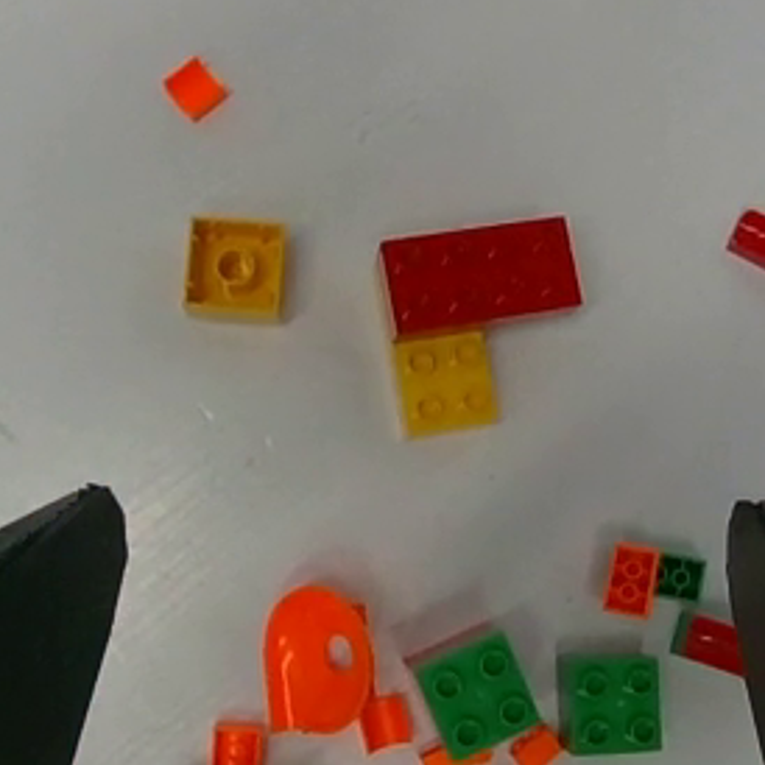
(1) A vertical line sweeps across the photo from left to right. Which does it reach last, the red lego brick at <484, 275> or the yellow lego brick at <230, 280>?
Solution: the red lego brick
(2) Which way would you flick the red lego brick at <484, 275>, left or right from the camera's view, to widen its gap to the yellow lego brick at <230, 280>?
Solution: right
